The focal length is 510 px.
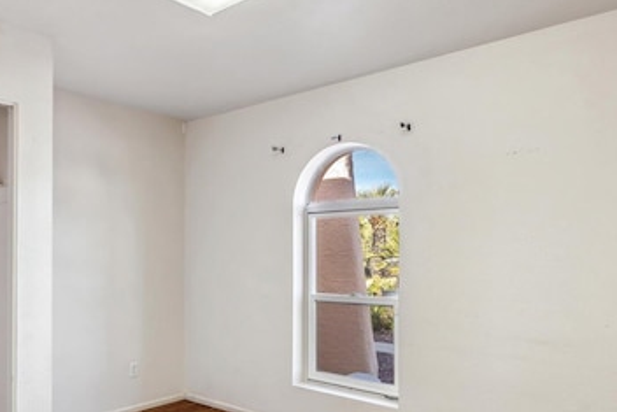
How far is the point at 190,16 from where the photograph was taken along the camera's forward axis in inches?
106

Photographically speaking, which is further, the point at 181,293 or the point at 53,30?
the point at 181,293

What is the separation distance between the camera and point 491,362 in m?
3.15

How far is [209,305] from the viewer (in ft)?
14.6

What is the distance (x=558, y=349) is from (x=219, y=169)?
2818 mm

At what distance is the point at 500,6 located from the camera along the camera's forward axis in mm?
2852

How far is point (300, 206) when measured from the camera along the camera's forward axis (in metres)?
4.11

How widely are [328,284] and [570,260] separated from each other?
165 cm

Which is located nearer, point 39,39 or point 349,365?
point 39,39

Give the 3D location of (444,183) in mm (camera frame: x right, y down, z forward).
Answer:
(801, -123, 3409)

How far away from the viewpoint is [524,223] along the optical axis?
10.3 ft

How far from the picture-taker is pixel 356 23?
2916 millimetres

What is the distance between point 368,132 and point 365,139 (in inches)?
2.0

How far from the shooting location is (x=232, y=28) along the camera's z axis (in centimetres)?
287

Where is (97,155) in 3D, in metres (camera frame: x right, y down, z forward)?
(-1.72, -0.41, 3.96)

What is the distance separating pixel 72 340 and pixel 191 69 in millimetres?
2221

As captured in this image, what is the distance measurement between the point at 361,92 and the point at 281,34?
958mm

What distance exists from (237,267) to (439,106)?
1.97 meters

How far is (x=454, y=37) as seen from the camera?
10.5 feet

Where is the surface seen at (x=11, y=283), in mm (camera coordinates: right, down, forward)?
(-1657, 425, 2574)

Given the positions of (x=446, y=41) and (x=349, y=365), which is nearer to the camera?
(x=446, y=41)

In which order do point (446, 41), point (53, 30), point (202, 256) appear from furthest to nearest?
1. point (202, 256)
2. point (446, 41)
3. point (53, 30)

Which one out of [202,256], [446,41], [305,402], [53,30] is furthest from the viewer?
[202,256]
